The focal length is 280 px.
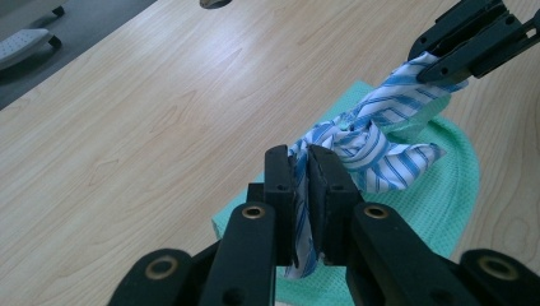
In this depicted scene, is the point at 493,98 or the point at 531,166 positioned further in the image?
the point at 493,98

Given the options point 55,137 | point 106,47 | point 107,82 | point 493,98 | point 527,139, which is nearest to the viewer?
point 527,139

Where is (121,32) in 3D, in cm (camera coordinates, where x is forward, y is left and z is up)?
(36.2, 19.6, 15.9)

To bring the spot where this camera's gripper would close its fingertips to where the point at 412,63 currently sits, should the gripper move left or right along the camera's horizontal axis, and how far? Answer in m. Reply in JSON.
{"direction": "right", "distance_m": 0.059}

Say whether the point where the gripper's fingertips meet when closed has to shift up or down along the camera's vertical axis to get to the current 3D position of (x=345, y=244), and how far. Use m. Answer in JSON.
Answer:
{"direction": "down", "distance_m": 0.018}

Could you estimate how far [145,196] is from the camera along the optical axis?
0.738ft

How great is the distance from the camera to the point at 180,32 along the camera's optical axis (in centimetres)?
34.0

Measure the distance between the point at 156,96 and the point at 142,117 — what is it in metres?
0.029

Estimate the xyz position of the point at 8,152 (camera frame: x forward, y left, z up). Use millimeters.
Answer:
(278, 265, 1)

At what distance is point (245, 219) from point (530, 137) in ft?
0.774

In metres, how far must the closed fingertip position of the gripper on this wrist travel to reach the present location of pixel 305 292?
0.097

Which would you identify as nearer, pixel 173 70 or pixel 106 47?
pixel 173 70

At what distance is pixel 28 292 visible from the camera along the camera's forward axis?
199 millimetres

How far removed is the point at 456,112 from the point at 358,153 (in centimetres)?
16.1

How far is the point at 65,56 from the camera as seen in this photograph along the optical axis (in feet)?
4.408

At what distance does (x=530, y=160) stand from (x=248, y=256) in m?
0.229

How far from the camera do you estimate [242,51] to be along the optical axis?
0.987 ft

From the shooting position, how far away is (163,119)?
10.55 inches

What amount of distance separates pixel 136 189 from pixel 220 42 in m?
0.187

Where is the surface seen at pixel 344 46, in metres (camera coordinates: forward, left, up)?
(0.280, -0.075, 0.108)

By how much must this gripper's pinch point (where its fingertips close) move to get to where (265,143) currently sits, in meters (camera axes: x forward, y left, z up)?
(0.120, 0.014, 0.016)

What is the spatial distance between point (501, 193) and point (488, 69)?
10.4 cm

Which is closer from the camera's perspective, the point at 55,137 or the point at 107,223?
the point at 107,223

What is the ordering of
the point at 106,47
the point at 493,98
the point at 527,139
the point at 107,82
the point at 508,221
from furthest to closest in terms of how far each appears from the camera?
the point at 106,47 > the point at 107,82 > the point at 493,98 > the point at 527,139 > the point at 508,221

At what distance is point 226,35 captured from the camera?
32.2 cm

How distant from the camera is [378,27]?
28.7cm

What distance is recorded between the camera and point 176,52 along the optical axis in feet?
1.047
